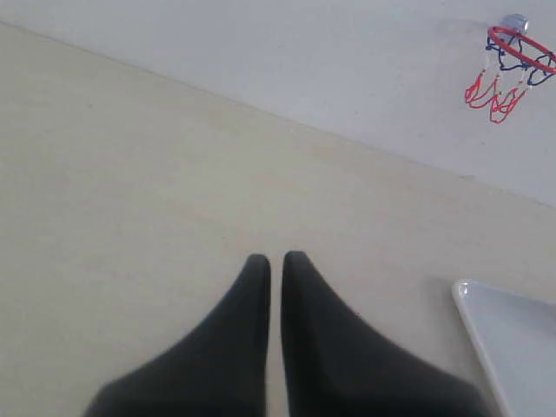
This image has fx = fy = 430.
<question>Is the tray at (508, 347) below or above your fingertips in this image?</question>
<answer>Below.</answer>
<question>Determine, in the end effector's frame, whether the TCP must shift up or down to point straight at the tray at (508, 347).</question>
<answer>Down.</answer>
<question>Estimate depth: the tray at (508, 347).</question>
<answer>About 40.9 cm.</answer>
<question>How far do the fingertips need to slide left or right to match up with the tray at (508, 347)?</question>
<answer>Right 21.8 cm.</answer>
